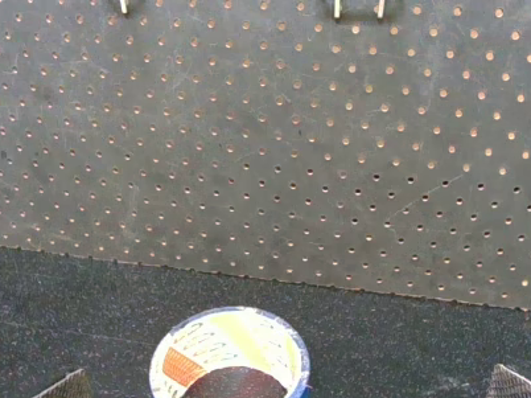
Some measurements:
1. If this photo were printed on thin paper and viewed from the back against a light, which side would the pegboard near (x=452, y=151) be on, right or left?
left
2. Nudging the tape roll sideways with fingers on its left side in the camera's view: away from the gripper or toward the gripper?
toward the gripper
